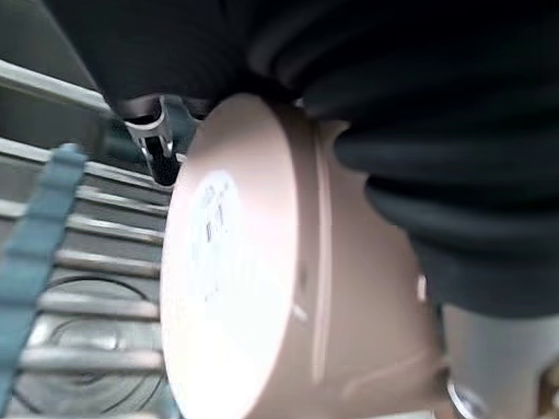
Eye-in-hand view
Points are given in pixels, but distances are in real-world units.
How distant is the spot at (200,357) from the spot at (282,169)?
About 6 cm.
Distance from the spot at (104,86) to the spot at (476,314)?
Around 11 cm.
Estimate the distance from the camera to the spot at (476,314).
7 cm, roughly.
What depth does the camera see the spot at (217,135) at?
Close to 13 cm.
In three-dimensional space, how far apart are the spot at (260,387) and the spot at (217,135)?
Estimated: 9 cm.
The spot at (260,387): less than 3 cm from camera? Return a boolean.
False
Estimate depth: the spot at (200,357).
Maybe 9 cm.
